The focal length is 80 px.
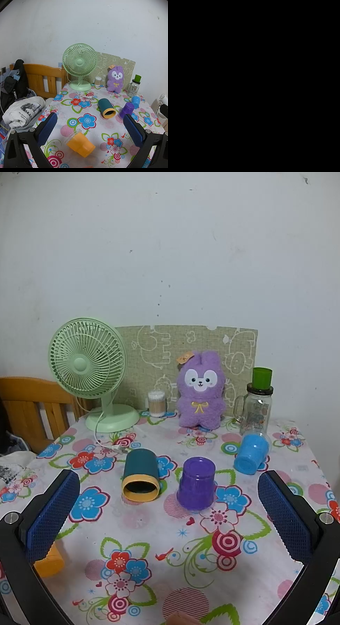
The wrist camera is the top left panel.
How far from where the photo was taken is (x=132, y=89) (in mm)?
533

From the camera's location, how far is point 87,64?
1.530 ft

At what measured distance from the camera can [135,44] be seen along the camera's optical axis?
20.57 inches

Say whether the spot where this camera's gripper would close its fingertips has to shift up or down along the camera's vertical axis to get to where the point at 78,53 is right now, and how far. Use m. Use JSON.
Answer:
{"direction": "up", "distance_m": 0.223}

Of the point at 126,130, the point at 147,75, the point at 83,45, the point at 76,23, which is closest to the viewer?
the point at 126,130

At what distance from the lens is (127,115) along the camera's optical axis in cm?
9.1

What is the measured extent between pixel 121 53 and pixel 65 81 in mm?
549

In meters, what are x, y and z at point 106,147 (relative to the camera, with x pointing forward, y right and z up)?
(0.207, 0.078, -0.228)

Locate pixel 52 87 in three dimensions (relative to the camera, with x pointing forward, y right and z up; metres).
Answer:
(0.773, -0.329, -0.035)

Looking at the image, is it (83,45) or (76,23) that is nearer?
(83,45)

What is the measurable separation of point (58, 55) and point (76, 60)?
1.029 ft

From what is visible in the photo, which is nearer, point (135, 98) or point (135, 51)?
point (135, 98)

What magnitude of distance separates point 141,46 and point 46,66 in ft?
2.909

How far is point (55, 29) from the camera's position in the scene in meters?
0.573

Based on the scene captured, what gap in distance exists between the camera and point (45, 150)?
0.171 meters

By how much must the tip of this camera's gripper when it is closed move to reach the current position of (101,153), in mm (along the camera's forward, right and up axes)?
(59, 47, -190)

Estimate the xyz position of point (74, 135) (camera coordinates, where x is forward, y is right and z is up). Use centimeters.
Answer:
(19.0, -2.8, -14.5)

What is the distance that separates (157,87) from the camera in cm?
61.1

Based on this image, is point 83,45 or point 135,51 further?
point 135,51

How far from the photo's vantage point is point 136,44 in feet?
1.694

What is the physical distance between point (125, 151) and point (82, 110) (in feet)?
0.929

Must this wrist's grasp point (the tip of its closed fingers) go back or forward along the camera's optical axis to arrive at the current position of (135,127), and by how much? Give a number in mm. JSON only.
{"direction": "back", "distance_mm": 64}

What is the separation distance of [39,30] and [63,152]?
0.960 metres

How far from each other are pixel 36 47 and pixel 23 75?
0.314 metres

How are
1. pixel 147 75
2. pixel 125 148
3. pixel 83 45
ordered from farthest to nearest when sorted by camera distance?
pixel 147 75
pixel 83 45
pixel 125 148

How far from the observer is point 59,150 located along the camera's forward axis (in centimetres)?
18.7

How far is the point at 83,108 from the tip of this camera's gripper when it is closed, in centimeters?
28.9
